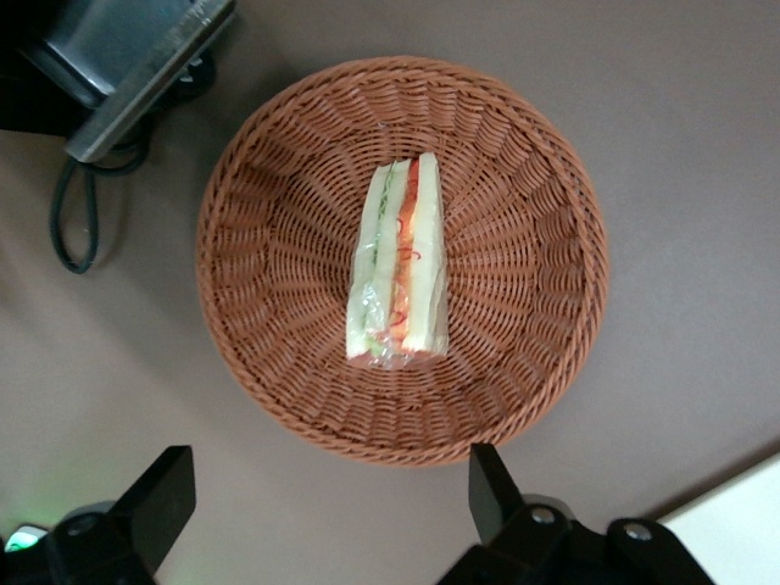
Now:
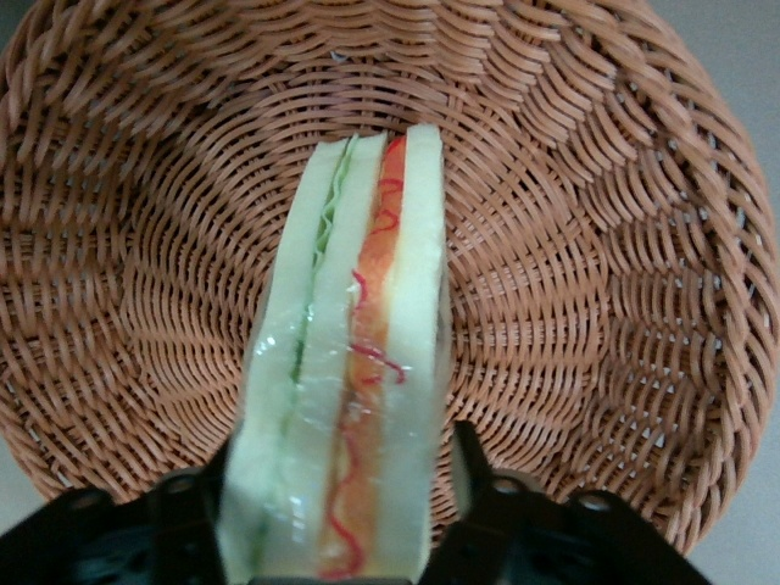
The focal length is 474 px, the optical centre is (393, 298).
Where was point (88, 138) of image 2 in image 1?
[260, 177]
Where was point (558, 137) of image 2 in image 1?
[495, 152]
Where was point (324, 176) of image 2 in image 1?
[381, 181]
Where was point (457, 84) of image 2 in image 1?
[442, 132]
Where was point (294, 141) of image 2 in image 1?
[362, 168]
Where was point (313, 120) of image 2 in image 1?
[371, 156]
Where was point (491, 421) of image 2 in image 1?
[481, 310]
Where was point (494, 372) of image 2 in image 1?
[478, 280]
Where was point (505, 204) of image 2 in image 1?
[473, 188]
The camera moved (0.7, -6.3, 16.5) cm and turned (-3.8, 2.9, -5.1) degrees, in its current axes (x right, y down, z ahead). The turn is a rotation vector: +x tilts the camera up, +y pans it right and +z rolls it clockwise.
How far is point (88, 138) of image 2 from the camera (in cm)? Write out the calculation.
Match in image 1: (260, 177)
Lens distortion: small
Corrected for the turn = (260, 177) rotated by (3.8, -2.9, 5.1) degrees = (244, 128)
Shift in x = 244 − 88 = 156 px
Pixels from centre = 244 − 393 = -149 px
Depth = (focal length × move right − pixels from centre × move ahead) ÷ shift = (474 × 0.7 − (-149) × 16.5) ÷ 156 = (331.8 − (-2458.5)) ÷ 156 = 2790.3 ÷ 156 = 17.9 cm
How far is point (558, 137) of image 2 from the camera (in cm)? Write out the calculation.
Match in image 1: (495, 152)
Lens distortion: small
Corrected for the turn = (495, 152) rotated by (3.8, -2.9, 5.1) degrees = (486, 127)
Shift in x = 486 − 558 = -72 px
Pixels from centre = 486 − 393 = 93 px
Depth = (focal length × move right − pixels from centre × move ahead) ÷ shift = (474 × 0.7 − 93 × 16.5) ÷ (-72) = (331.8 − 1534.5) ÷ (-72) = -1202.7 ÷ (-72) = 16.7 cm
